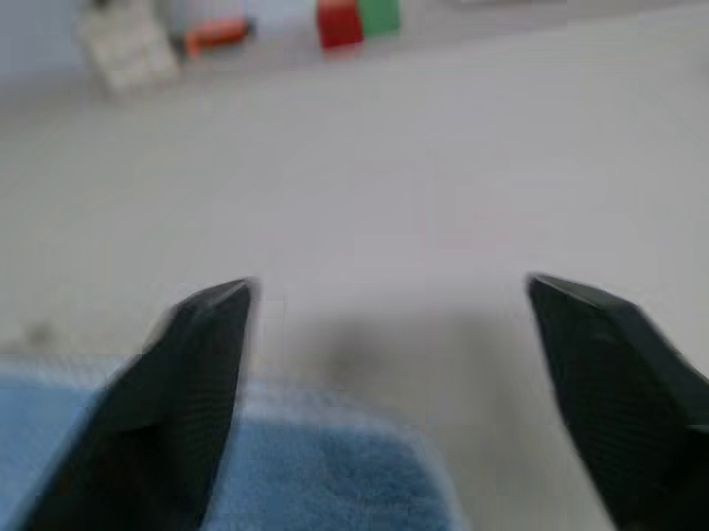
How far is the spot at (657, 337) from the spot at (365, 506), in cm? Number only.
8.0
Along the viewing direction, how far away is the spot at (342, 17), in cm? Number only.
42.8
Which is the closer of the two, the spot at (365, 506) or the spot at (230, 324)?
spot at (230, 324)
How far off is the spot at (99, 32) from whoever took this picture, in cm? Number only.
45.7
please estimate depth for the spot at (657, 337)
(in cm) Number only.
6.7
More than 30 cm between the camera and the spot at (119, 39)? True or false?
True.
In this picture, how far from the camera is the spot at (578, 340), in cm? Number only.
7.9
